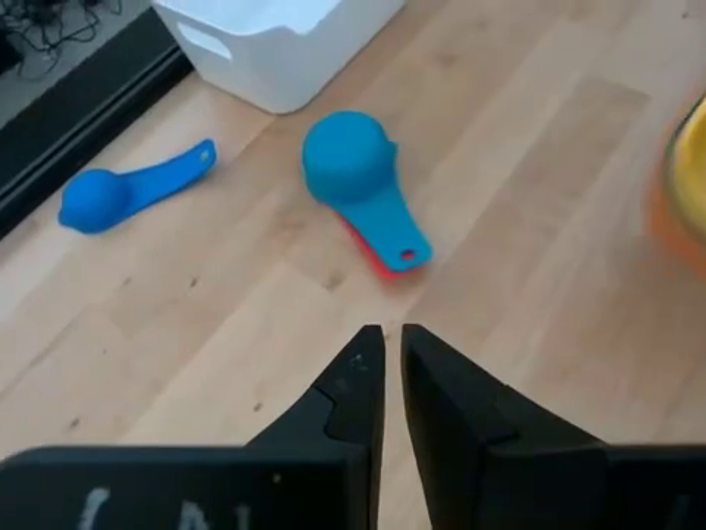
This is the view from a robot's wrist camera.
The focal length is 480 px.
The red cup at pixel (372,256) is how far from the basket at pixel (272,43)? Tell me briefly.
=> About 6.5 in apart.
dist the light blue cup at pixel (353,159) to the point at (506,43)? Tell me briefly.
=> I'd say 7.4 in.
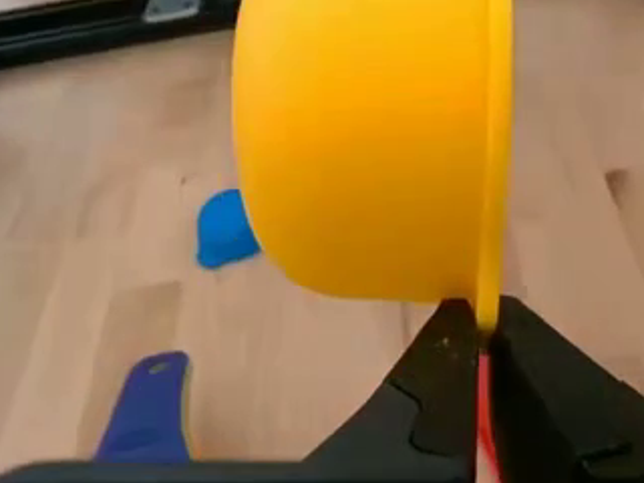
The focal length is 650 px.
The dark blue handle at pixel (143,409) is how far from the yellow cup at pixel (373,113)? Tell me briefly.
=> About 10.4 in apart.
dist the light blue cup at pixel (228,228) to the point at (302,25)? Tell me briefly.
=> I'd say 13.6 in.
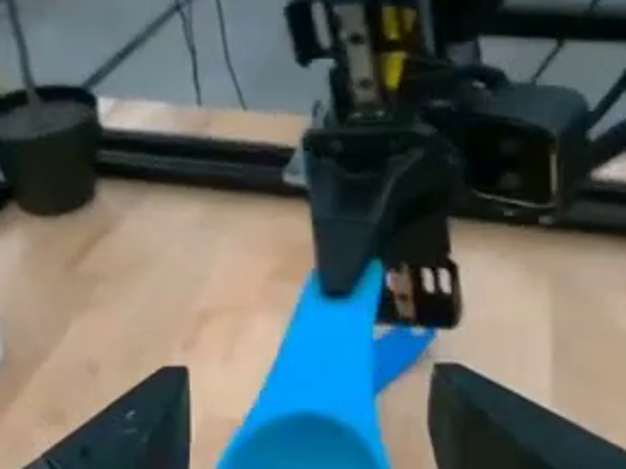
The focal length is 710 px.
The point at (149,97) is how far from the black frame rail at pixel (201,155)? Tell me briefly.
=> About 90.4 in apart.
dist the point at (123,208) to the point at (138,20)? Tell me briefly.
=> I'd say 132.2 in.
